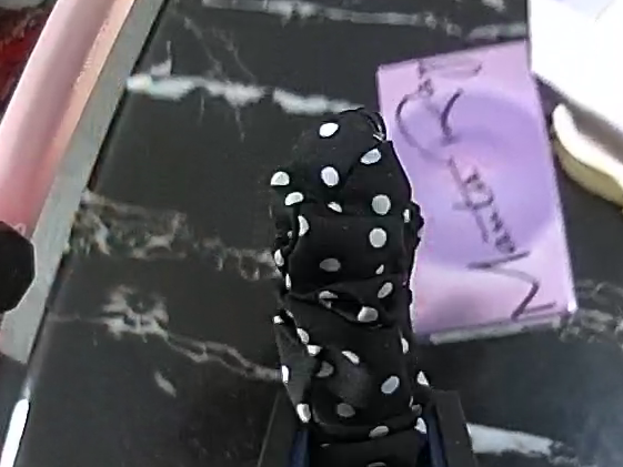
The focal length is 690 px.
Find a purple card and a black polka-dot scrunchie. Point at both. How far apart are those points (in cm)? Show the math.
Purple card: at (465, 121), depth ≈ 20.9 cm
Black polka-dot scrunchie: at (341, 196), depth ≈ 10.4 cm
Offset across the image ≈ 4.4 cm
Depth offset = 20.9 - 10.4 = 10.5 cm
Total distance = √(offset across the image² + depth offset²) = √(4.4² + 10.5²) = 11.4 cm
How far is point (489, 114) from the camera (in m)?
0.207
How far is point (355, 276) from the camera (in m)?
0.103
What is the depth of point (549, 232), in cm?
19.3
